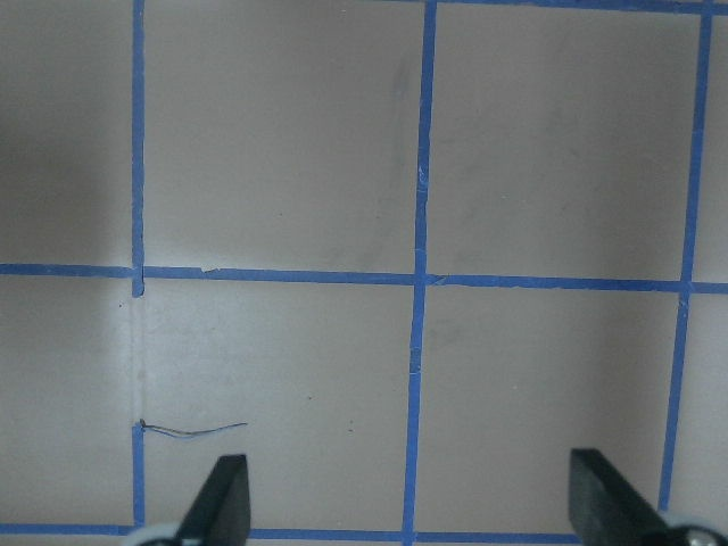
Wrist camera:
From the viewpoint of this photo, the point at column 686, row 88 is 45.5cm away.
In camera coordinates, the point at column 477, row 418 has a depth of 48.2cm.
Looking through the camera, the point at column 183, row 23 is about 44.1cm away.
